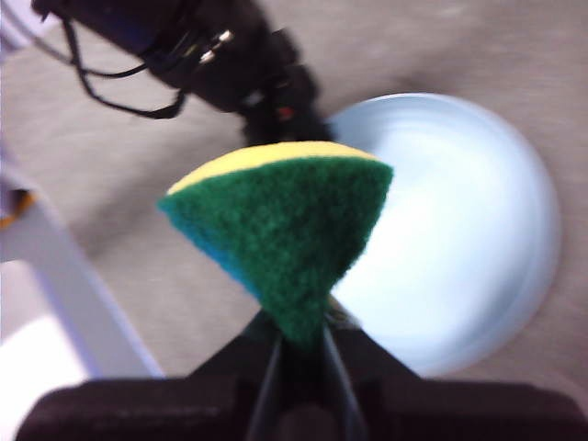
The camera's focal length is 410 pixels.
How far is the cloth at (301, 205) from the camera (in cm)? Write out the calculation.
Physical size ≈ 4.0 cm
Endpoints: (231, 275), (357, 150)
Apparent size = √((357 − 231)² + (275 − 150)²) = 177 px
Depth = focal length × physical size / apparent size = 410 × 4.0 / 177 = 9.3 cm
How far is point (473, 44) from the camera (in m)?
0.410
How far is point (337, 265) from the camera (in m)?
0.096
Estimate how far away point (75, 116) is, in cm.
50.8
